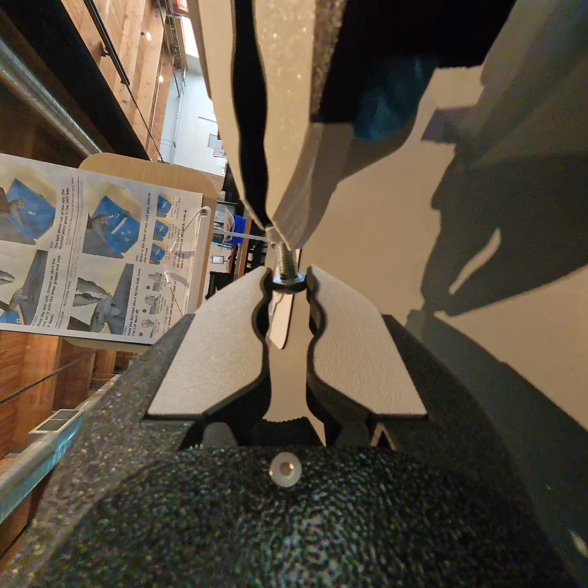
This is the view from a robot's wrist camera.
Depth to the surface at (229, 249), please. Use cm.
278 cm.
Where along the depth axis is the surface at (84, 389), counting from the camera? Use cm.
484 cm.
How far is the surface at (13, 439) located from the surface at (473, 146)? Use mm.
5825 mm.
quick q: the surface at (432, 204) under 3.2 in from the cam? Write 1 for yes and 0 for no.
0
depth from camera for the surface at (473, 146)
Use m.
0.13 m.
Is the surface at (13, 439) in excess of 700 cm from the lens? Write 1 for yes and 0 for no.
0
